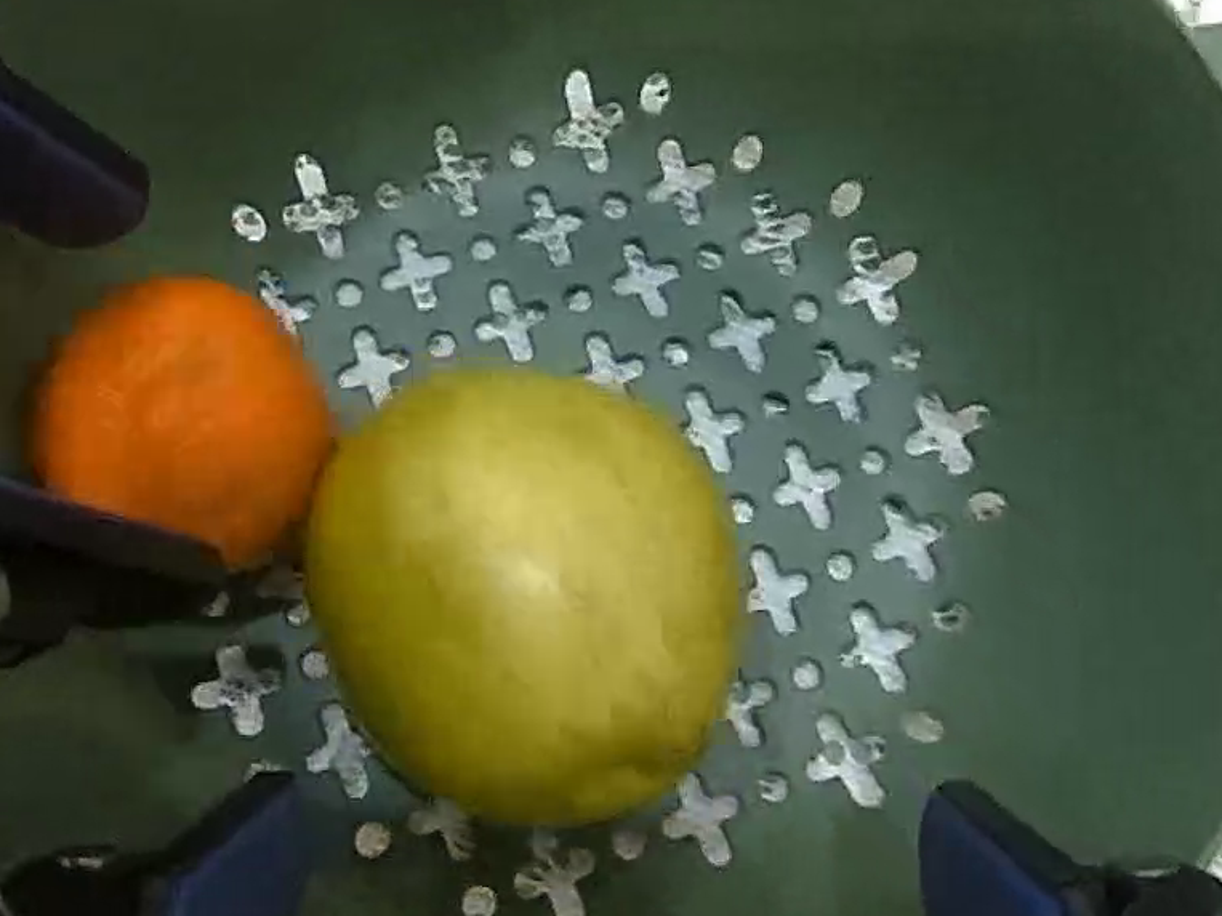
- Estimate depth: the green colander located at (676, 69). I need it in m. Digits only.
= 0.217
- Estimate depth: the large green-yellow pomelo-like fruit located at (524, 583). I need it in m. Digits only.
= 0.148
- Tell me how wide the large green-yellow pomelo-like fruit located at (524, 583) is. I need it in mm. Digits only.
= 59
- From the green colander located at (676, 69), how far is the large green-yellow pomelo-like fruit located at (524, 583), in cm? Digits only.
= 11.8
